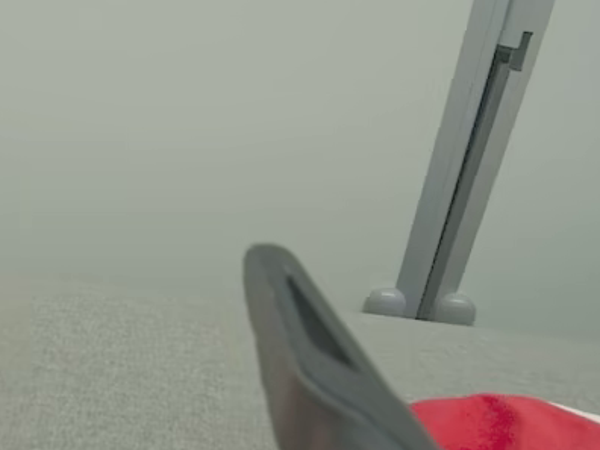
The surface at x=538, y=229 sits 30.3 inches from the camera.
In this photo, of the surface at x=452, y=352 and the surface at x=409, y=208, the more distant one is the surface at x=409, y=208.
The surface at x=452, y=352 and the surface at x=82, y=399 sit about 8.4 inches from each other.
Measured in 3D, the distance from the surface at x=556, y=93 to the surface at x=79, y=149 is 16.9 inches.
